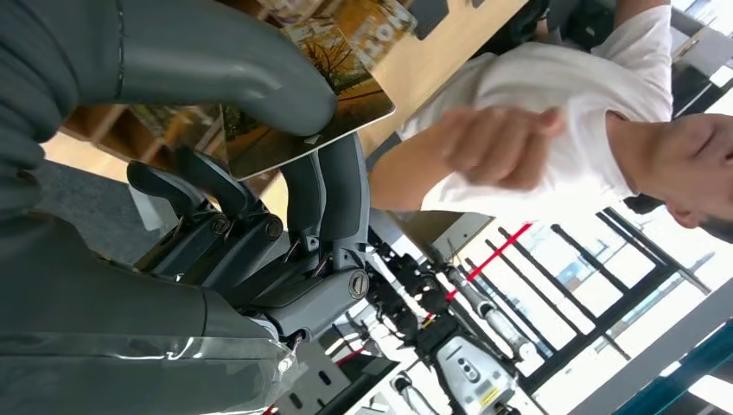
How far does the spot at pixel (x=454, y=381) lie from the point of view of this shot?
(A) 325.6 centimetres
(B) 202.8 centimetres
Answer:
(B) 202.8 centimetres
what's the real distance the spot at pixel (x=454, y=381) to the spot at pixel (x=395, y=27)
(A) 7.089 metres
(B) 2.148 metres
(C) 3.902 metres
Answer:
(B) 2.148 metres
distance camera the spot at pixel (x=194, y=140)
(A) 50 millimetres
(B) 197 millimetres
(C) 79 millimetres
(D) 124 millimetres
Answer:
(B) 197 millimetres
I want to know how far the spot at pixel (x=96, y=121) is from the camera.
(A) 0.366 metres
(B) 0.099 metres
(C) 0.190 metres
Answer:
(C) 0.190 metres
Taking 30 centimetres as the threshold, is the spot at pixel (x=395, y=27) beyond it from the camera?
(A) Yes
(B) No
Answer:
(B) No
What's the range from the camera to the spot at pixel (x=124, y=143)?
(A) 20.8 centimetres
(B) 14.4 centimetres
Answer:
(A) 20.8 centimetres
